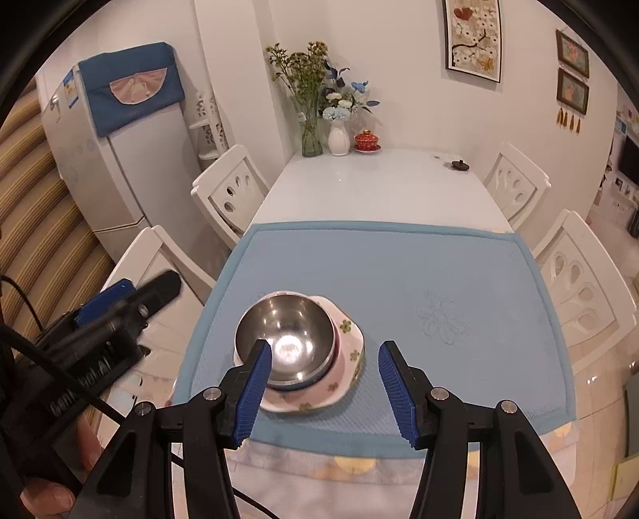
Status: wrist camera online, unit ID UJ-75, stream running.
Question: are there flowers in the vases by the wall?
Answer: Yes, there are flowers in the vases by the wall.

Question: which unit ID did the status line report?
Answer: The status line reported unit ID UJ-75.

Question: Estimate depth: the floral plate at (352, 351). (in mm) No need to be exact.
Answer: 335

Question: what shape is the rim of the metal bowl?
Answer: The rim of the metal bowl is round.

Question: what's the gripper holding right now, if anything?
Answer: The gripper isn't holding anything; its jaws are open and empty.

